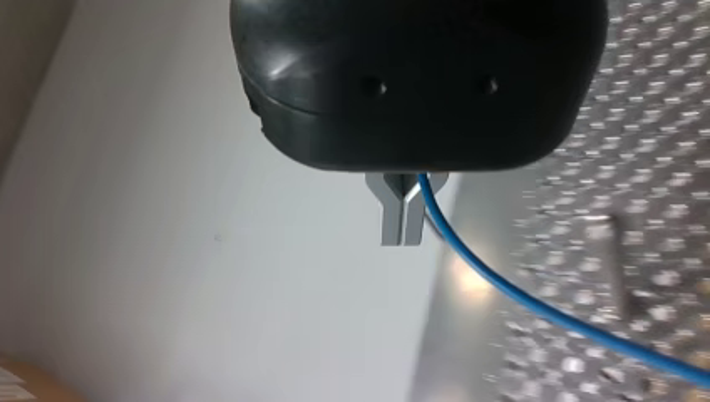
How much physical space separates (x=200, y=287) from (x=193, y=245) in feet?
0.41

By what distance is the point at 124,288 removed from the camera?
4.783 feet

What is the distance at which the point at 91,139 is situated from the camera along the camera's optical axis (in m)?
1.75

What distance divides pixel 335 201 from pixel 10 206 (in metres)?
1.36

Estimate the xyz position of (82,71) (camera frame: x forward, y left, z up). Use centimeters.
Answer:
(190.9, 103.9, 54.5)

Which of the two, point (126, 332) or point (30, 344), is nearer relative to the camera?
point (126, 332)

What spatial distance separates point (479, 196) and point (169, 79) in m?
1.55

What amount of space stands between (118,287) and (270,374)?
1.971 feet

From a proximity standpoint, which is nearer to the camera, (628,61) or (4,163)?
(628,61)

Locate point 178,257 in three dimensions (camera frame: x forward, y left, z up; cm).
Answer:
(140.2, 50.2, -11.0)

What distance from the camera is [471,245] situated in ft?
1.12

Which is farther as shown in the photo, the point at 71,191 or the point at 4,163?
the point at 4,163

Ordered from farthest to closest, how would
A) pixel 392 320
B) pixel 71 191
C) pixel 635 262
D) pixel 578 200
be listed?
pixel 71 191
pixel 392 320
pixel 578 200
pixel 635 262

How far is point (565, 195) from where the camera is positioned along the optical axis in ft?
1.07

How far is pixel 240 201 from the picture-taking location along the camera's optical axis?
4.470 ft

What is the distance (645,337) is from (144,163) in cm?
156.3

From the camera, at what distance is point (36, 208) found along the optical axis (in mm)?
1777

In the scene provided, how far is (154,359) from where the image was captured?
4.348 feet

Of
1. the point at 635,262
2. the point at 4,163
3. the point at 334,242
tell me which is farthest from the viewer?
the point at 4,163

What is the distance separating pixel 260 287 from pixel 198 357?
0.24 meters

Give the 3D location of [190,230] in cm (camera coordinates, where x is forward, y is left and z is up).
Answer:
(141.3, 47.4, -3.7)

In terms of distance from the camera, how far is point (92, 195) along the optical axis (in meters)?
1.65

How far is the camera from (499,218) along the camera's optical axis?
340 mm
